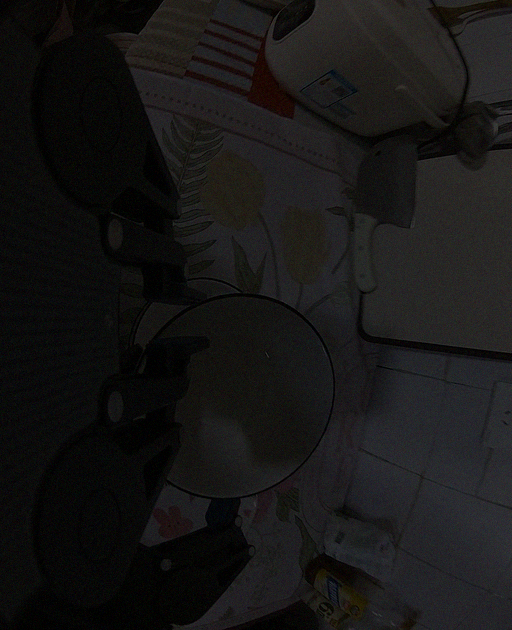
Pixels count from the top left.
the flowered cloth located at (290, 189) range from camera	338 millimetres
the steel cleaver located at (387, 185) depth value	369 millimetres
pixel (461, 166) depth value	293 millimetres
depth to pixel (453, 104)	237 millimetres
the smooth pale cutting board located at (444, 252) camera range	320 millimetres
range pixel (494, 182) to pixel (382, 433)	409 millimetres
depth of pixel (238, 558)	138 millimetres
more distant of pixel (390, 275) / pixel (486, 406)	pixel (390, 275)
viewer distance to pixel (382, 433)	424 millimetres
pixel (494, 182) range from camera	257 millimetres
